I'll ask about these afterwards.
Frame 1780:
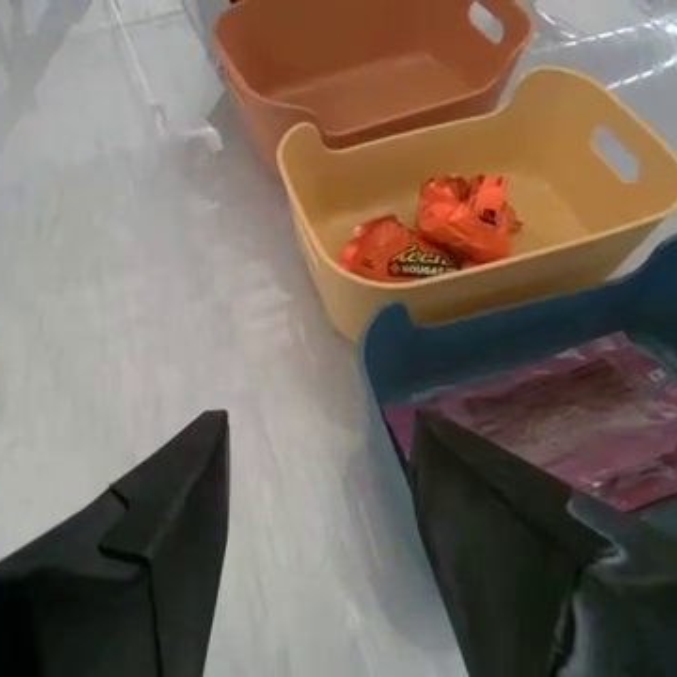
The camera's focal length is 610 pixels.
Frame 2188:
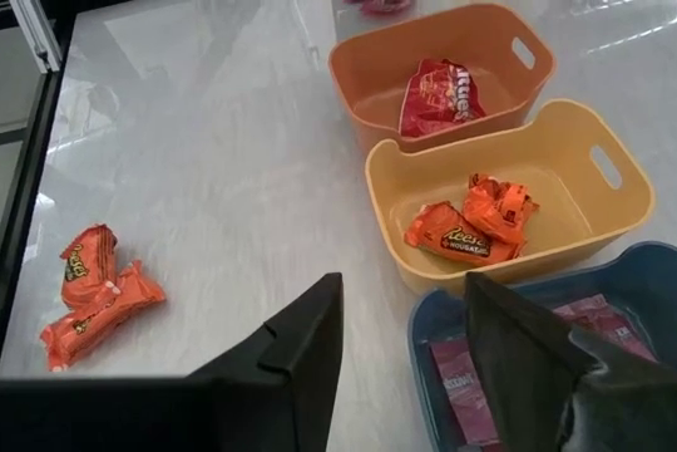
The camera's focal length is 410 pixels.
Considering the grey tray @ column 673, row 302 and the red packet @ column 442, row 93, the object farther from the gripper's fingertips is the red packet.
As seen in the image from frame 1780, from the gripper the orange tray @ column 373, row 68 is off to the right.
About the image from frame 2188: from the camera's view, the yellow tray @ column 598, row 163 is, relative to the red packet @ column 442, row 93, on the right.
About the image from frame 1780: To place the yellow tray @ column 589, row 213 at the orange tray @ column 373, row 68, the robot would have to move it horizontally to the left in the image.
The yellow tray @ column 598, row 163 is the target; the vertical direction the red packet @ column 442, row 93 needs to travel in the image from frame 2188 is down.
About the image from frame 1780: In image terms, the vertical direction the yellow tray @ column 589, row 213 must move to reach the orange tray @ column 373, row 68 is up.
